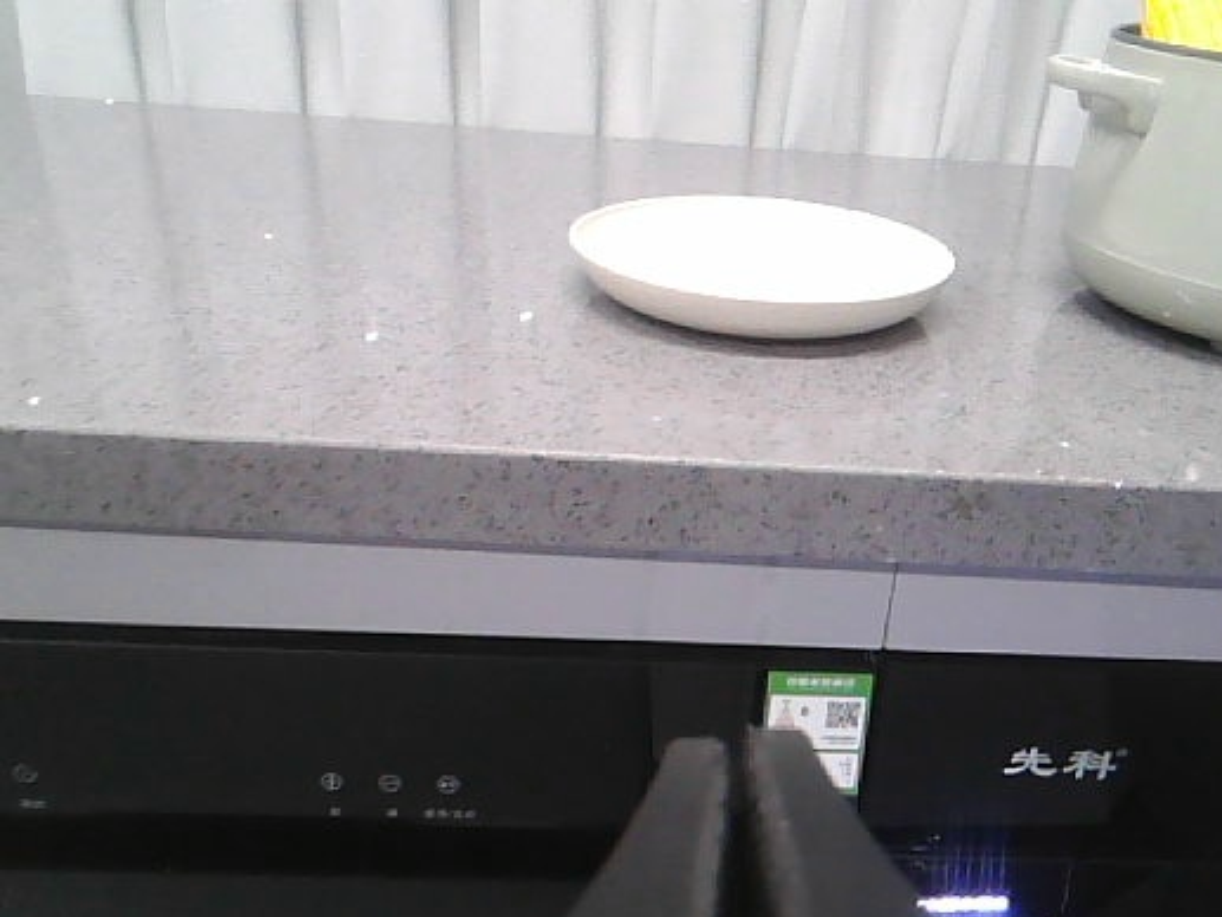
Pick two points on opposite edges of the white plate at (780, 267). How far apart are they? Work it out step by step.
Real size: about 18.4 cm
Opposite edges: (585, 267), (953, 267)
Size in pixels = 953 - 585 = 368 px
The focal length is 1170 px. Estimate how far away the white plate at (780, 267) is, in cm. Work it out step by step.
Distance from the camera = focal length * real size / size in pixels = 1170 * 18.4 / 368 = 58.5 cm
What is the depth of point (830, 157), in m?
0.982
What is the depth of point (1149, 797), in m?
0.522
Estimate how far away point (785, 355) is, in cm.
53.3
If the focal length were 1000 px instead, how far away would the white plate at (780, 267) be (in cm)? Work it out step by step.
Distance from the camera = focal length * real size / size in pixels = 1000 * 18.4 / 368 = 50.0 cm
